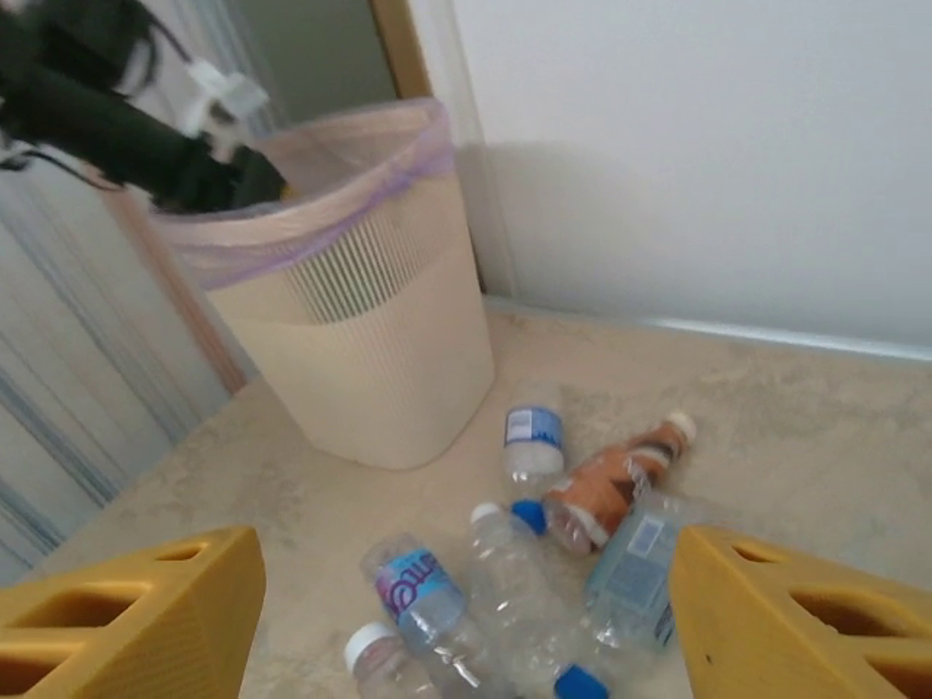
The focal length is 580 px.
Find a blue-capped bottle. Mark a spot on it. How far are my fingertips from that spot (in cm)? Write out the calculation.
Where the fingertips would meet: pixel (466, 552), depth ≈ 9.4 cm
Blue-capped bottle: pixel (423, 597), depth ≈ 40.0 cm
Forward = object depth - fingertip depth = 40.0 - 9.4 = 30.6 cm
Right of the fingertips ≈ -2.8 cm
Down from the fingertips ≈ 14.2 cm
Distance = sqrt(forward^2 + right^2 + down^2) = sqrt(30.6^2 + (-2.8)^2 + 14.2^2) = 33.9 cm
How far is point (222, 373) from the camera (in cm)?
85.8
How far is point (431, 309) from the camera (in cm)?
52.7
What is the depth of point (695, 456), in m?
0.519
